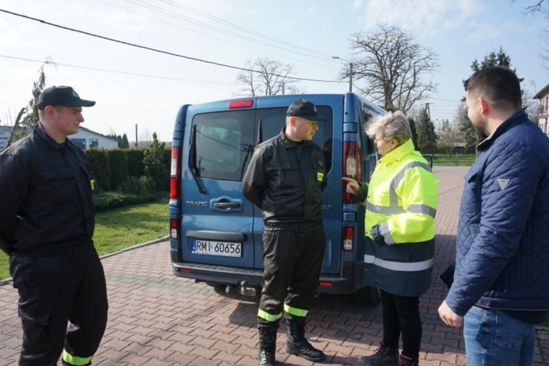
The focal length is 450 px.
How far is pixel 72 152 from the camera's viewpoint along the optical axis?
292 cm

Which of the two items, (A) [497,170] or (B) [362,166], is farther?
(B) [362,166]

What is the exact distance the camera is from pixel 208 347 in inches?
155

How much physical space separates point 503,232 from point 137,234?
27.9 ft

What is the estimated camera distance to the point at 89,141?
193 ft

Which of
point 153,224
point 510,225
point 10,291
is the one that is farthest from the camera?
point 153,224

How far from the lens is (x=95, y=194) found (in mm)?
13311

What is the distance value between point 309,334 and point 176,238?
5.21 feet

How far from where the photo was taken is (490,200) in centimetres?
181

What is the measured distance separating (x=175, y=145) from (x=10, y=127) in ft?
63.7

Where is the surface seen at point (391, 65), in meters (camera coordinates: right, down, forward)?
(12.12, -12.12, 46.42)

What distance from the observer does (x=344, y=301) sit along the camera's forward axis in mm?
5011

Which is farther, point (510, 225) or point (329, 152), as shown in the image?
point (329, 152)

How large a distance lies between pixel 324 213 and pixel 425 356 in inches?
56.4

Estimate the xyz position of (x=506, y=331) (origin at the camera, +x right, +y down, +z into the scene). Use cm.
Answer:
(97, 63, 188)

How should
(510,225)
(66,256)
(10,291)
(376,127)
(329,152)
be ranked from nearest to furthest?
(510,225) < (66,256) < (376,127) < (329,152) < (10,291)

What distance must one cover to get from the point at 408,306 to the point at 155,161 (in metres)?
14.7

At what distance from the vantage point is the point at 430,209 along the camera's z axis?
117 inches

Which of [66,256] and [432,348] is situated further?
[432,348]

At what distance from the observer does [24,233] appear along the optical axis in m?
2.62

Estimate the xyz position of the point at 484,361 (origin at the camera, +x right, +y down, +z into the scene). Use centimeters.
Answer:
(90, 77, 193)

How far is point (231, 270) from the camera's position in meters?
4.23

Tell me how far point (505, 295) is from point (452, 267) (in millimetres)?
530
